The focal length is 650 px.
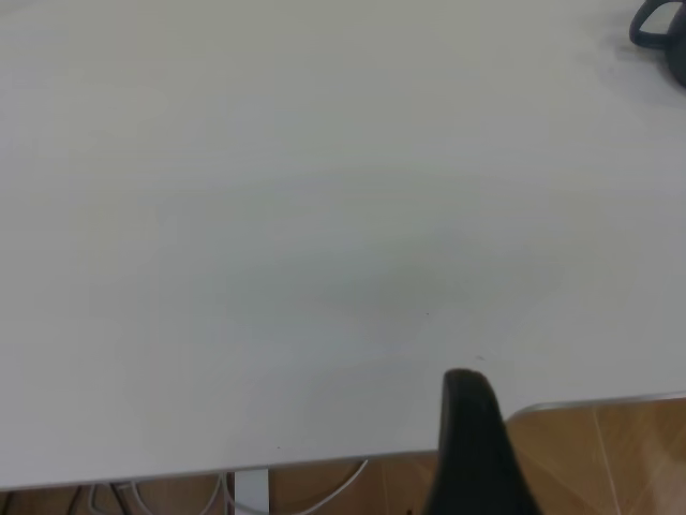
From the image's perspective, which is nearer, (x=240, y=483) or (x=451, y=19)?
(x=451, y=19)

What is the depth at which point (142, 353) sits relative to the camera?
480 mm

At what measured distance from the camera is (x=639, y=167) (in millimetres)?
533

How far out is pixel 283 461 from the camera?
442 mm

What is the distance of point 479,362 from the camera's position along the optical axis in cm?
46.7

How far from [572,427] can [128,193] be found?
1086 mm

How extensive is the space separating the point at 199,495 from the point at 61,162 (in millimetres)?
951

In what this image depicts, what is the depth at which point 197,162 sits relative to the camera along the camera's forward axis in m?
0.55

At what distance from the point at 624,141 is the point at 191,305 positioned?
14.66 inches

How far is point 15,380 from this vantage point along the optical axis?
0.47 metres

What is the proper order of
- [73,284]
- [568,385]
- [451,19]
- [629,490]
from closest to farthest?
[568,385]
[73,284]
[451,19]
[629,490]

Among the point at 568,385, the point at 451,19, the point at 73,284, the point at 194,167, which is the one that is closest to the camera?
the point at 568,385

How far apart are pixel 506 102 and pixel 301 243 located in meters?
0.22

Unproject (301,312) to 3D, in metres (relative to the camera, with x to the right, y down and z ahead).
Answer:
(-0.036, 0.035, 0.489)

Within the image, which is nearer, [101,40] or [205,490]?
[101,40]

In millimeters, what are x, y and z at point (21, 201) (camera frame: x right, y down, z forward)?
(-267, -52, 540)

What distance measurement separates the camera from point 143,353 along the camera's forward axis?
480 mm

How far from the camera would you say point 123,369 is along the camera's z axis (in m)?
0.47

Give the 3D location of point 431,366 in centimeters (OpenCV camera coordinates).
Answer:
(5.8, 7.2, 46.7)

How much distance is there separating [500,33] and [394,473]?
0.93m

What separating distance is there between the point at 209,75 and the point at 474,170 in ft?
0.82

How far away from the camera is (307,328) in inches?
19.03

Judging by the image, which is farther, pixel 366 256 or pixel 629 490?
pixel 629 490
